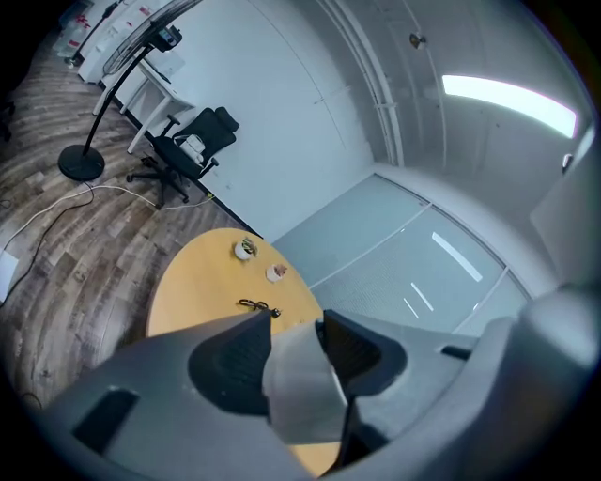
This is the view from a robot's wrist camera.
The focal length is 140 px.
Input: What's the 3D distance point column 284, row 171 to point column 266, row 144?
Output: approx. 0.45 m
Input: Where along the depth axis is point column 428, row 240, counting from the camera?
Output: approx. 1.16 m
Input: Figure out whether point column 266, row 144 or point column 284, row 171 is nearer the camera.
Output: point column 266, row 144
